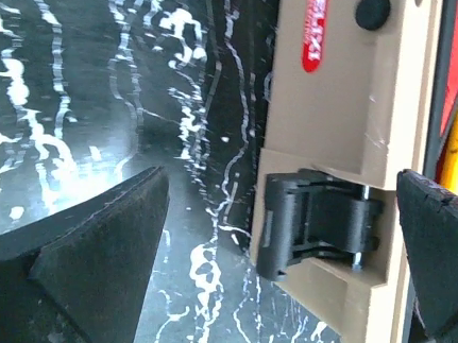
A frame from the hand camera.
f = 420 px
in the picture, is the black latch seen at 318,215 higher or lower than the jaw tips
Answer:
Lower.
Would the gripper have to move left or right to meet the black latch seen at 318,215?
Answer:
Right.
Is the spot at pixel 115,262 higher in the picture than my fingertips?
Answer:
No.
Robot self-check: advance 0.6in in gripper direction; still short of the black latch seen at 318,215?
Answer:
Yes.
